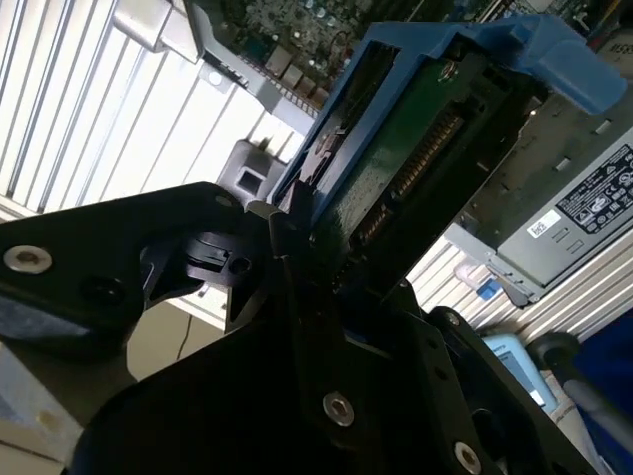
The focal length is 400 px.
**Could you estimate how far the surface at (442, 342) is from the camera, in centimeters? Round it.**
Looks like 10 centimeters.

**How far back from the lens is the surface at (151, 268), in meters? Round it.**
The surface at (151, 268) sits about 0.09 meters away.

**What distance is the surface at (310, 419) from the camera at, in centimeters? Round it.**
6 centimeters.

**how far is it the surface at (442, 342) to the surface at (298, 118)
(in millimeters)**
That's roughly 222 millimeters.

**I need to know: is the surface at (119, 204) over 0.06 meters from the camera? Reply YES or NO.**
YES.

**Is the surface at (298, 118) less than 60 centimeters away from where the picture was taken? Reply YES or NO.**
YES.

